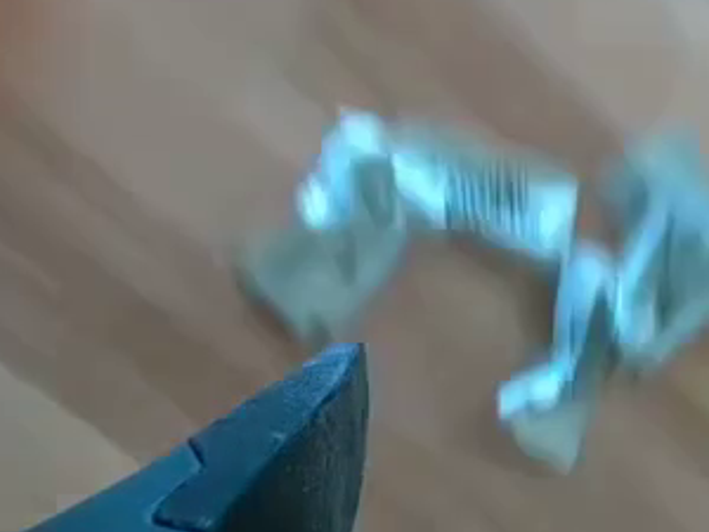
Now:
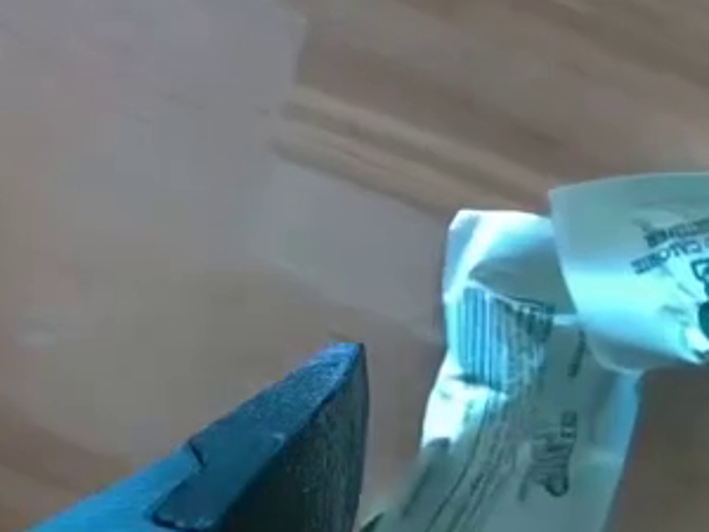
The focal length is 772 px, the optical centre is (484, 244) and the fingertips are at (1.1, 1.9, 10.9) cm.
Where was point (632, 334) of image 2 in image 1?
[417, 205]
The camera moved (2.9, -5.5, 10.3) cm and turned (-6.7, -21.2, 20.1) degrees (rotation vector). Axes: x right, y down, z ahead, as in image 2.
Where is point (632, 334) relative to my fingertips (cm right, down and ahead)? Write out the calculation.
Same point in image 1: (417, 205)
Lens distortion: small
Without the rotation = (417, 205) rotated by (6.7, 21.2, -20.1) degrees = (677, 87)
Parallax in y = 87 - 334 = -247 px
Pixels from centre = 87 - 244 = -157 px
Depth = (focal length * move down - pixels from centre * move ahead) / parallax = (772 * (-5.5) - (-157) * 10.3) / (-247) = (-4246 - (-1617.1)) / (-247) = -2628.9 / (-247) = 10.6 cm
Right of the camera = (x - centre x) * depth / focal length = (632 - 484) * 10.6 / 772 = 2.0 cm
Down from the camera = (y - centre y) * depth / focal length = (334 - 244) * 10.6 / 772 = 1.2 cm
From the fingertips = (right, down, depth) - fingertips = (2.0, 1.2, 10.6) - (1.1, 1.9, 10.9) = (0.9, -0.7, -0.3) cm
Would the fingertips close on that exact spot? yes
